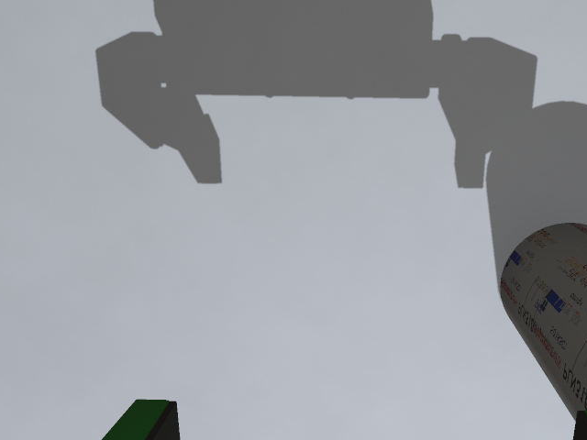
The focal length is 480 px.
<question>Does the spot at pixel (x=536, y=117) lie on the left-hand or right-hand side of the gripper? Tell me briefly.</question>
<answer>Right, I think.</answer>
<question>Looking at the image, is the spot at pixel (x=437, y=32) situated on the gripper's left or right? Tell me briefly.</question>
<answer>Right, I think.</answer>
<question>How far should the hand move laterally to line up with the spot at pixel (x=384, y=260)? Tell me briefly.</question>
<answer>0.6 cm right, approximately.</answer>
